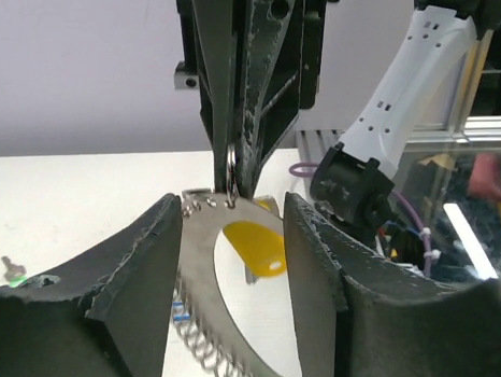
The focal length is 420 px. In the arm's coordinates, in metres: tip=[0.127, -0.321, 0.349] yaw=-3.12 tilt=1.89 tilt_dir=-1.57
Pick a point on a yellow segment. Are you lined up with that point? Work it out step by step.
Yellow segment: pixel (258, 246)
Where the gripper would land if it went straight down: below the picture
Error right in the picture ≈ 0.007 m
Error up in the picture ≈ 0.012 m
Picture right, in the arm's axes = (cos(yaw), sin(yaw)) = (cos(-3.12), sin(-3.12)) = (-1.000, -0.022)
Picture up, in the arm's axes = (-sin(yaw), cos(yaw)) = (0.022, -1.000)
Move = error right * picture right + error up * picture up = 0.007 * (-1.000, -0.022) + 0.012 * (0.022, -1.000) = (-0.007, -0.012) m
Target = tip + move = (0.127, -0.321) + (-0.007, -0.012) = (0.120, -0.333) m
Length of the move = sqrt((-0.007)^2 + (-0.012)^2) = 0.014 m
Lined up (within 0.02 m)? 0.014 < 0.02, so yes
